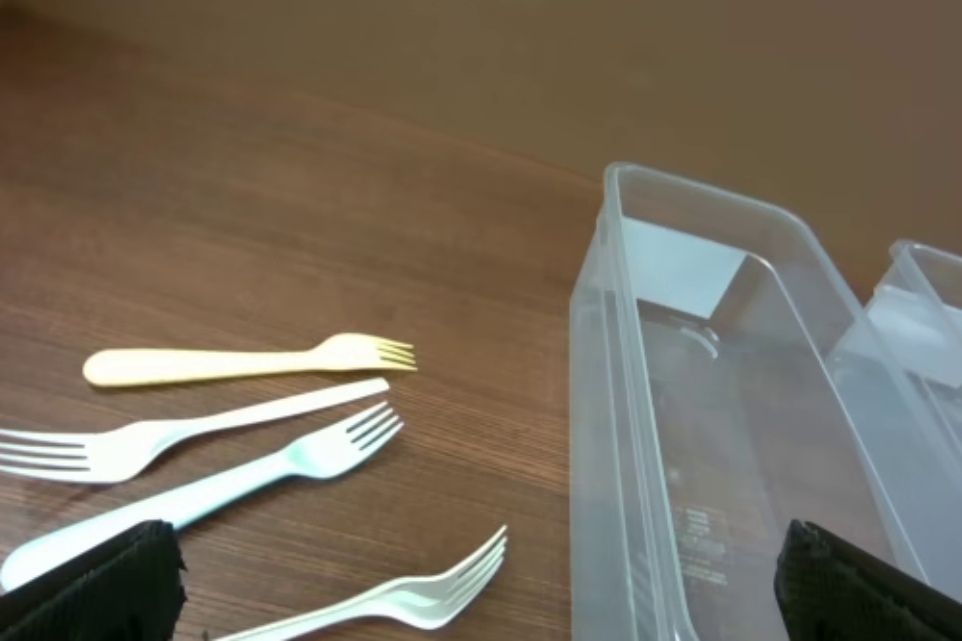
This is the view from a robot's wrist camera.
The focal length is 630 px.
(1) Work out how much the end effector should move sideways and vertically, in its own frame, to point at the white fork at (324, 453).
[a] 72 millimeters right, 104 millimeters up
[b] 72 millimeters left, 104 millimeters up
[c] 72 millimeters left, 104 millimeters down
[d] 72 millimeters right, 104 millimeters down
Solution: [c] 72 millimeters left, 104 millimeters down
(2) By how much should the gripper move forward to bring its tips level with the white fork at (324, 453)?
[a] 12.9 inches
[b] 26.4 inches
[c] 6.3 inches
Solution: [c] 6.3 inches
